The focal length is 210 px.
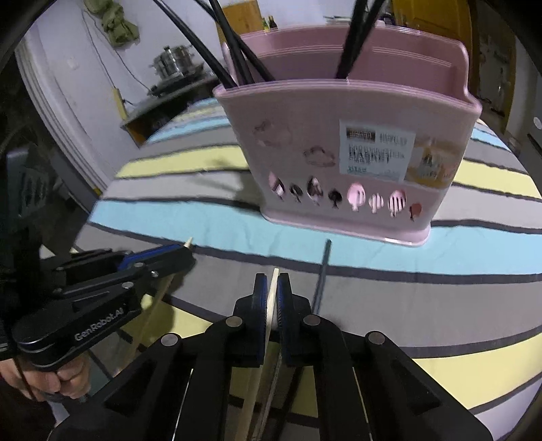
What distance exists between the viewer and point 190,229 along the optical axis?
0.193 meters

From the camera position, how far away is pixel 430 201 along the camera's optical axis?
105 mm

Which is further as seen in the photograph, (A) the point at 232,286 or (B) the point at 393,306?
(A) the point at 232,286

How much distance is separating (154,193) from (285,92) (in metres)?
0.232

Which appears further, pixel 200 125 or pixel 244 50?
pixel 200 125

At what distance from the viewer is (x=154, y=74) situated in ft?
3.538

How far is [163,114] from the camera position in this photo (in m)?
1.125

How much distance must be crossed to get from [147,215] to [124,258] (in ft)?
0.358

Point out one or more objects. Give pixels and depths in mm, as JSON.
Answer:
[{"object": "dark chopstick", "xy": [322, 271], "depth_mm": 140}]

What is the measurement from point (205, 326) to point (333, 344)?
0.345ft

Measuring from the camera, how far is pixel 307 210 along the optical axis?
15.9 centimetres

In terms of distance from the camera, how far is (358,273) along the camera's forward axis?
13.2 cm

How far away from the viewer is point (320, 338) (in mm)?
68

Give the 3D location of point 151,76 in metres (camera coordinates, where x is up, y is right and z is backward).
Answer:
(1.144, -0.900, -1.082)

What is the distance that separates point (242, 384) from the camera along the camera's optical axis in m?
0.106

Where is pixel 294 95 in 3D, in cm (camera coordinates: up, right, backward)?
(6.3, 1.2, -8.5)

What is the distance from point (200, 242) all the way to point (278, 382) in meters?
0.132

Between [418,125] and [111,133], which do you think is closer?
[418,125]
